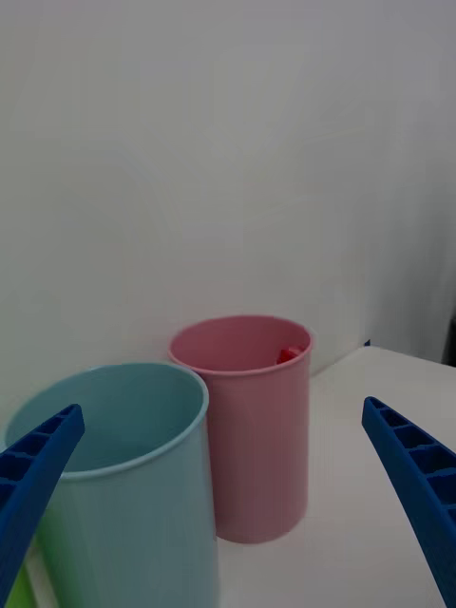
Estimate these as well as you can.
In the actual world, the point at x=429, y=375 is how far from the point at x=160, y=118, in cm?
Approximately 66.7 cm.
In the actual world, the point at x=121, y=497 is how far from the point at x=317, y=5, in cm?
Approximately 71.4 cm.
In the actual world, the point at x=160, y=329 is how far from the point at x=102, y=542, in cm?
Approximately 28.7 cm.
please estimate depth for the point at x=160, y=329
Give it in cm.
Maybe 51.2 cm.
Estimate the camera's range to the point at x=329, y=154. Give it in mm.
Maybe 679 mm.
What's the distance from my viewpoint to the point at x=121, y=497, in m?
0.247 m from the camera.
